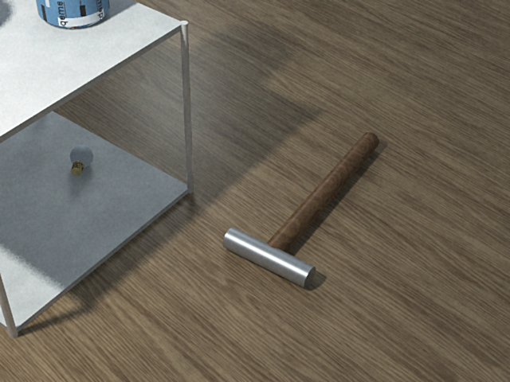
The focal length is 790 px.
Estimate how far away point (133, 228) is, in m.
0.943
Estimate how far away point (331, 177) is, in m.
0.993
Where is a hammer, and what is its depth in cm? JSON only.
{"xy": [300, 220], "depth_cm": 93.6}
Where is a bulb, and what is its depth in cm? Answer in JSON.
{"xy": [80, 158], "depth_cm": 99.8}
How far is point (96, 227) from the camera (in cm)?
94.2
